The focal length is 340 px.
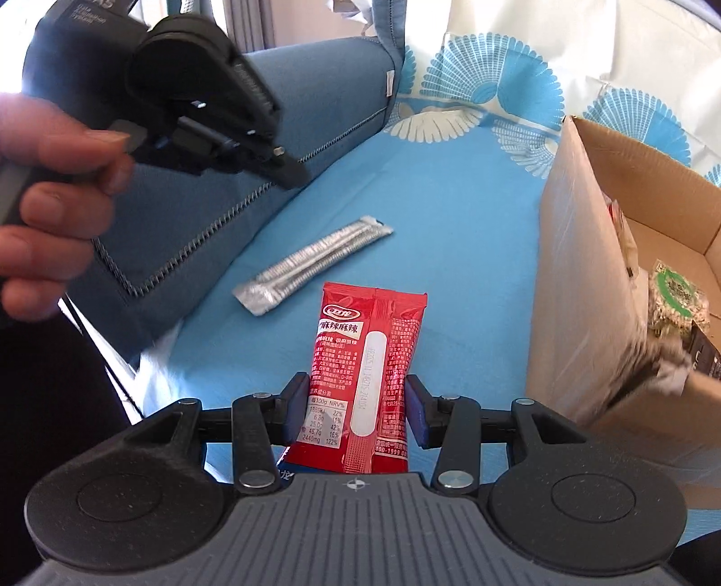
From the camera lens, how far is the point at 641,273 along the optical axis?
215 mm

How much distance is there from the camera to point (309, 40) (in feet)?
2.442

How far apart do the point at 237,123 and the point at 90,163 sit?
0.224 ft

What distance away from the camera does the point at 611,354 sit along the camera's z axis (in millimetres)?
99

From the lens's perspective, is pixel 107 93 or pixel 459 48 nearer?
pixel 107 93

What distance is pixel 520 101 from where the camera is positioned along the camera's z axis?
46.3 centimetres

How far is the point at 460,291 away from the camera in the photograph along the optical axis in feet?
0.912

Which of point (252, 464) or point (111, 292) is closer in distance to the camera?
point (252, 464)

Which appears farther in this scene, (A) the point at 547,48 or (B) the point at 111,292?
(A) the point at 547,48

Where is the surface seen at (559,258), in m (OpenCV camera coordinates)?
(0.152, -0.033, 0.218)

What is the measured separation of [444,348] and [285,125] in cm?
28.2

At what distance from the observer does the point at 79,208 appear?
0.085 metres

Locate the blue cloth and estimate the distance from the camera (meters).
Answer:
(451, 216), 0.351 meters

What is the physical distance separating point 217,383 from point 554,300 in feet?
0.807

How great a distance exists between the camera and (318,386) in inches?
5.22

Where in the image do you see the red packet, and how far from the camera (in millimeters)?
[367, 374], 135 millimeters

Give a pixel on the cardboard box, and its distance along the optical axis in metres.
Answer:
(581, 279), 0.158 metres

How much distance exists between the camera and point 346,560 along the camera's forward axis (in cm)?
3.8

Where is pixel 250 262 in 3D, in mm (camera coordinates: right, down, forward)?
(-101, -38, 309)

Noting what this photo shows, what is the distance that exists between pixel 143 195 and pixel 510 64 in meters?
0.591

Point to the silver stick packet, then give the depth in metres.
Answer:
[312, 265], 0.287 metres
